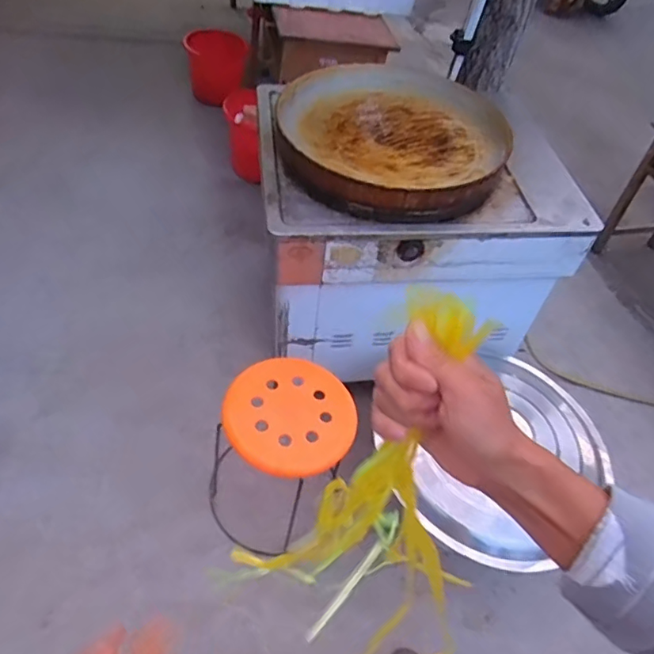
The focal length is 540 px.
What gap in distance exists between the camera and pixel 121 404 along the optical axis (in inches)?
59.65

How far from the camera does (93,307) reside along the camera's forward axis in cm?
163.3

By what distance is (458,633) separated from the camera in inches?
53.96

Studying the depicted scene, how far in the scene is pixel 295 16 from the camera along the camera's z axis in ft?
6.125

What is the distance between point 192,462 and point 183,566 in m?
0.265

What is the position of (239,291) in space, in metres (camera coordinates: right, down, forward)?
(-0.297, -0.120, 1.830)

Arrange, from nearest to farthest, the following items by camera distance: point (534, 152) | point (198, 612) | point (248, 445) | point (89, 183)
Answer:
1. point (248, 445)
2. point (198, 612)
3. point (534, 152)
4. point (89, 183)

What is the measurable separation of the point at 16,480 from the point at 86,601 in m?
0.362

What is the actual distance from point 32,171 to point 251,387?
74.15 inches

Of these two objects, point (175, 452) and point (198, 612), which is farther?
point (175, 452)

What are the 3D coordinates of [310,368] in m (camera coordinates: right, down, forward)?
(-0.036, 0.093, 1.210)

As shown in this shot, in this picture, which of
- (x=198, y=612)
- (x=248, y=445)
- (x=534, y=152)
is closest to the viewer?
(x=248, y=445)

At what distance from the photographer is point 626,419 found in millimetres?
2025

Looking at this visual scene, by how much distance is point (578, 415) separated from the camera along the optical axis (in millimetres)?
1355

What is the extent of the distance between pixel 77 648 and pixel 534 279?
4.379 feet

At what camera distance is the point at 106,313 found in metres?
1.622

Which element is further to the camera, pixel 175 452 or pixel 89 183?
pixel 89 183

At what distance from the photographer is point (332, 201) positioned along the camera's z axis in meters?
1.171

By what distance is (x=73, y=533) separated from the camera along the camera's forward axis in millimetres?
1348

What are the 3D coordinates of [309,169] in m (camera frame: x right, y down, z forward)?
(-0.036, -0.337, 1.149)

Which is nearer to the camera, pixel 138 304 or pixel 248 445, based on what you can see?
pixel 248 445

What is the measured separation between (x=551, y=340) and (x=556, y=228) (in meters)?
1.010

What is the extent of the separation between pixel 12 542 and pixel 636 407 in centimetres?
208.2
